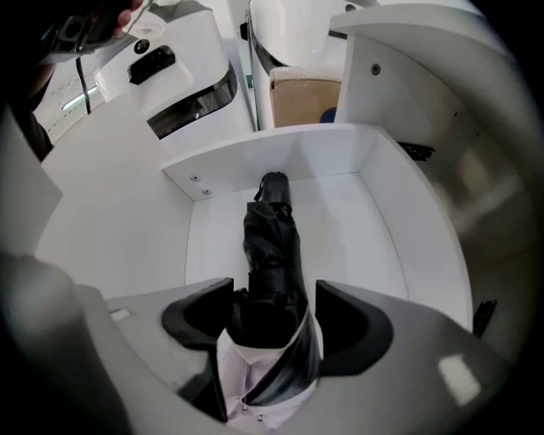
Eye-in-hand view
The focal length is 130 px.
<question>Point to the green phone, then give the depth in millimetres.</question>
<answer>I can't spot any green phone.</answer>
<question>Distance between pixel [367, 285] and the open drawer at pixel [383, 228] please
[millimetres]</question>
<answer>roughly 79 mm</answer>
